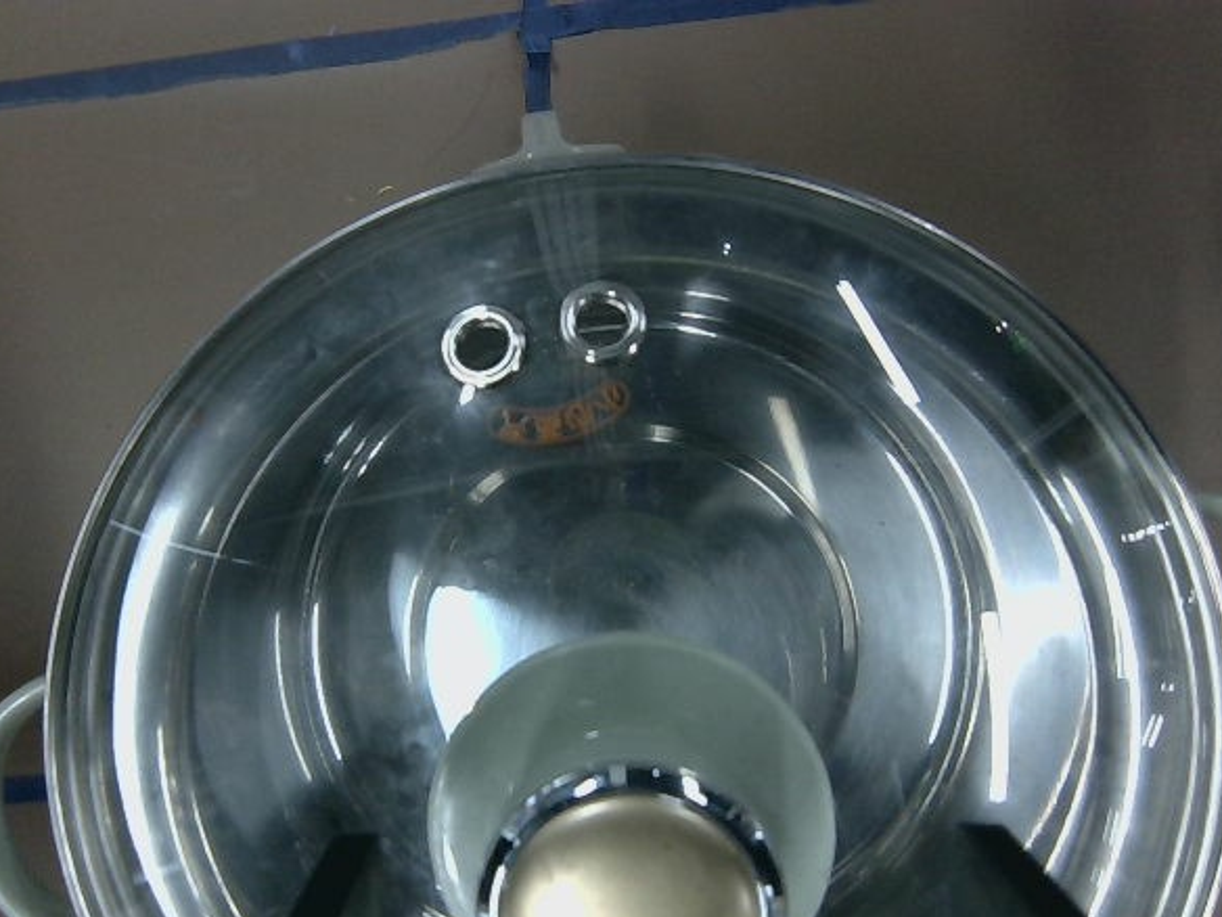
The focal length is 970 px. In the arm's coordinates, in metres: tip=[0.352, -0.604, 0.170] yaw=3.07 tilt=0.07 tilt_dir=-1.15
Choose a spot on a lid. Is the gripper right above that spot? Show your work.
Lid: pixel (716, 407)
Going straight down, the gripper lands at: (659, 853)
Error right in the picture ≈ 0.021 m
Error up in the picture ≈ 0.079 m
Picture right, in the arm's axes = (cos(yaw), sin(yaw)) = (cos(3.07), sin(3.07)) = (-0.997, 0.072)
Picture up, in the arm's axes = (-sin(yaw), cos(yaw)) = (-0.072, -0.997)
Move = error right · picture right + error up · picture up = 0.021 · (-0.997, 0.072) + 0.079 · (-0.072, -0.997) = (-0.027, -0.077) m
Target = tip + move = (0.352, -0.604) + (-0.027, -0.077) = (0.325, -0.681) m
Distance to move = √((-0.027)² + (-0.077)²) = 0.082 m
Lined up (within 0.02 m)? 0.082 ≥ 0.02, so no
